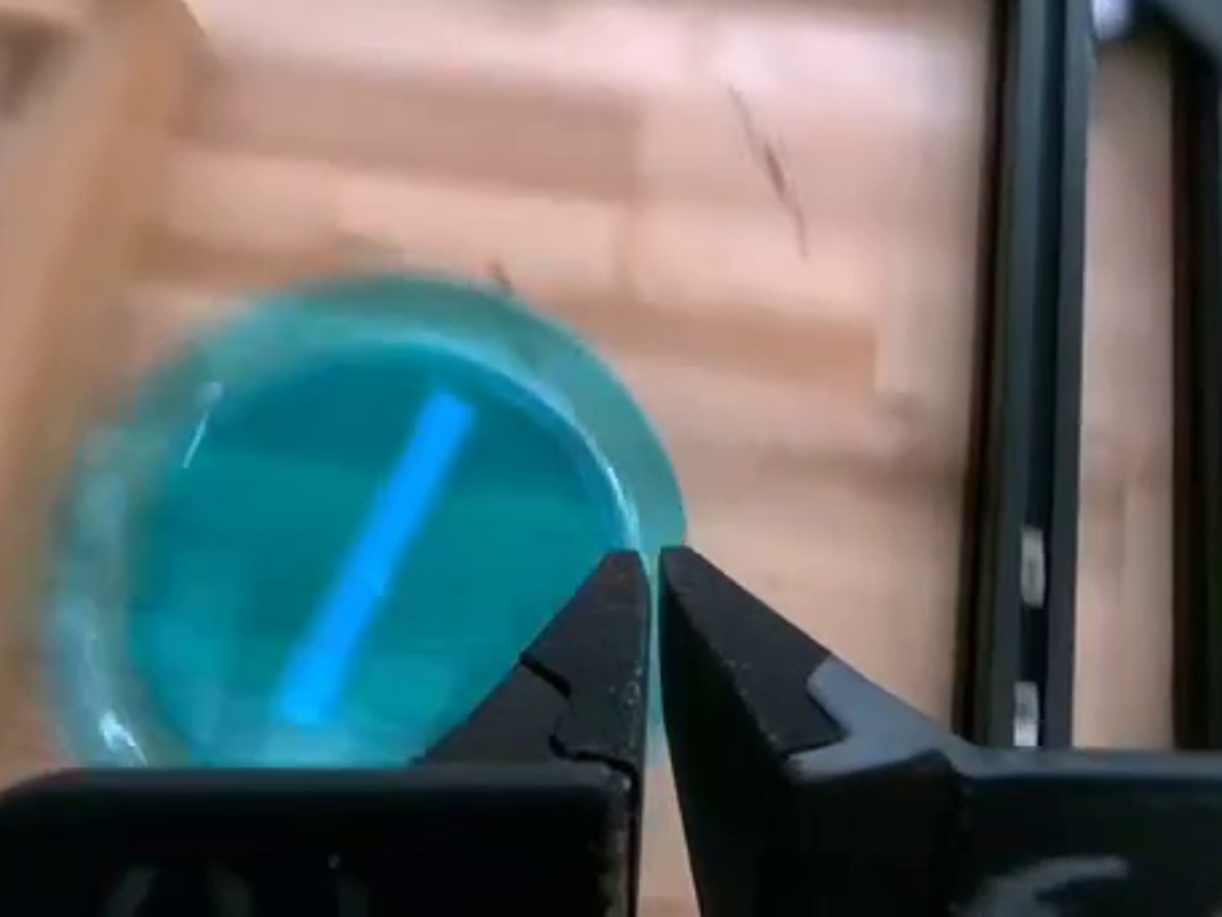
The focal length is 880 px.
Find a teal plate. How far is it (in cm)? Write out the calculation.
Position in the image: (367, 479)
Opposite edges: (64, 741), (572, 337)
Apparent size = √((572 − 64)² + (741 − 337)²) = 649 px
True size ≈ 16.8 cm
Depth = focal length × true size / apparent size = 880 × 16.8 / 649 = 22.8 cm
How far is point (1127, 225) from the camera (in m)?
0.25
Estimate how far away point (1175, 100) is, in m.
0.25
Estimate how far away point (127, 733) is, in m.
0.22
